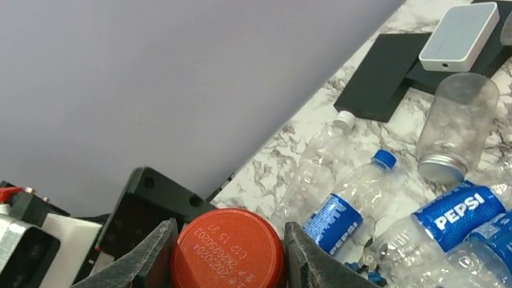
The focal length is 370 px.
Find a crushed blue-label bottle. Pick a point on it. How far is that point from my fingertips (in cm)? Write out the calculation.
Where the fingertips would meet: pixel (235, 230), depth ≈ 14.9 cm
Crushed blue-label bottle: pixel (468, 205), depth ≈ 39.2 cm
Ahead = object depth − fingertip depth = 39.2 − 14.9 = 24.3 cm
Right of the fingertips ≈ 23.9 cm
Down from the fingertips ≈ 0.5 cm
Total distance = √(ahead² + right² + down²) = √(24.3² + 23.9² + 0.5²) = 34.1 cm
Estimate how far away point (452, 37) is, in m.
0.518
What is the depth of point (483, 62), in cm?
49.5
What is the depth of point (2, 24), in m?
0.513
